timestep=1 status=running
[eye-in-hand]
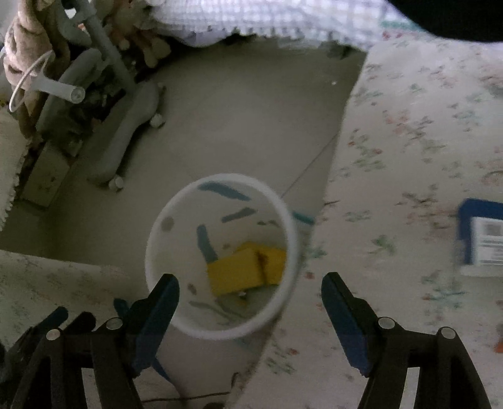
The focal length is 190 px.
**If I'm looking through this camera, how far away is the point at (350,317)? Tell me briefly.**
About 6.8 cm.

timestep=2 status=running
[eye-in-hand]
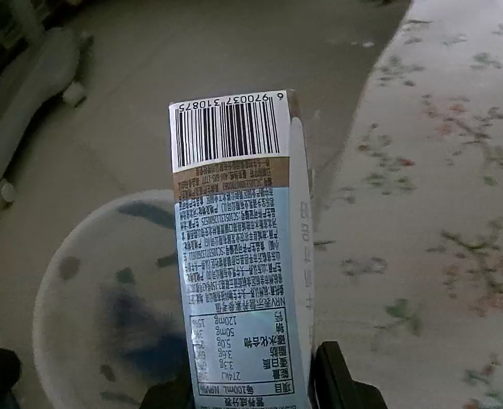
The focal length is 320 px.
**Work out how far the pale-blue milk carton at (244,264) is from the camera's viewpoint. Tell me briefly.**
Roughly 9.0 cm.

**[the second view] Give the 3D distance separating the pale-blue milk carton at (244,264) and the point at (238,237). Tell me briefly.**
I get 0.7 cm.

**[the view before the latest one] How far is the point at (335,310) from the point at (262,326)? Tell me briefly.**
Around 12.7 cm, point to point.

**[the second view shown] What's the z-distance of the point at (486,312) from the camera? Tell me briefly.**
The point at (486,312) sits about 14.2 cm away.

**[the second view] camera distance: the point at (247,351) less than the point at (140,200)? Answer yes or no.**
yes

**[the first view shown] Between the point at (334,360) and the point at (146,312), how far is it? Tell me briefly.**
16.3 cm

